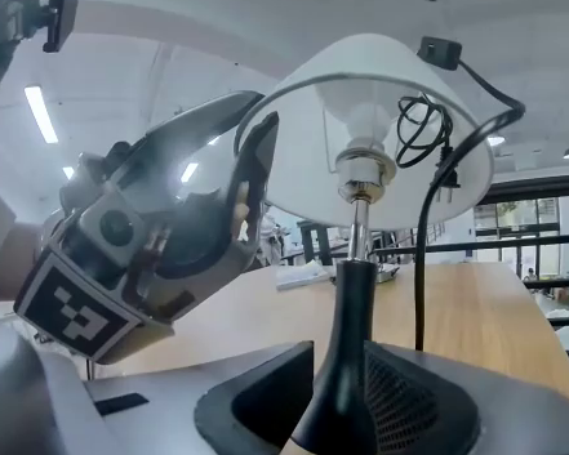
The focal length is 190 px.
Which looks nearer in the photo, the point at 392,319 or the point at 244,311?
the point at 392,319

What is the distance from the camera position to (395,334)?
238 mm

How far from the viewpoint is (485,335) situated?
14.7 centimetres

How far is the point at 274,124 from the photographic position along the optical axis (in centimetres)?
13.2

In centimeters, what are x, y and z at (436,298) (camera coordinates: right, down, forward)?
(30.5, 14.4, 30.2)

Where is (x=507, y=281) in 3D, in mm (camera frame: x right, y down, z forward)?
(496, 114, 248)

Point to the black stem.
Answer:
(346, 333)

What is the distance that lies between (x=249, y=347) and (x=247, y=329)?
0.270 ft

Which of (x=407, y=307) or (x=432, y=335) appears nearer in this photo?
(x=432, y=335)

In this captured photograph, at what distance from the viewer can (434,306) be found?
0.909ft

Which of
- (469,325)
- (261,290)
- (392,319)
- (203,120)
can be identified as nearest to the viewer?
(203,120)

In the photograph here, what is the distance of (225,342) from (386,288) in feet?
1.315

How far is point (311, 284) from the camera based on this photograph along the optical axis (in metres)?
0.639

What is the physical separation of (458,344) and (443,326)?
54 mm

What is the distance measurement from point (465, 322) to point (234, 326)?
45.7 centimetres

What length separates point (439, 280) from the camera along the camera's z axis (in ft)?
1.274

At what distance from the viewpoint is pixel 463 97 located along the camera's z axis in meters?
2.534

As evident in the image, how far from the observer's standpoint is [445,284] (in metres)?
0.355
